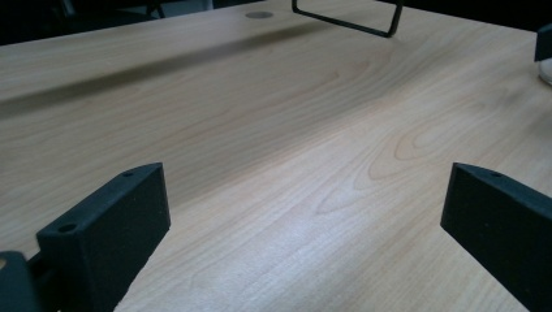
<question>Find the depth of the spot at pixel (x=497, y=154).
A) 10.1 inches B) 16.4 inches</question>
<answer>A) 10.1 inches</answer>
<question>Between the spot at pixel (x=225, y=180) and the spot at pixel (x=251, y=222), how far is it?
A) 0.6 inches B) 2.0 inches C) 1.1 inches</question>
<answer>B) 2.0 inches</answer>
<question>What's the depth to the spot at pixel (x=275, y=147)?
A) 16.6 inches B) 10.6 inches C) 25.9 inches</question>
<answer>B) 10.6 inches</answer>
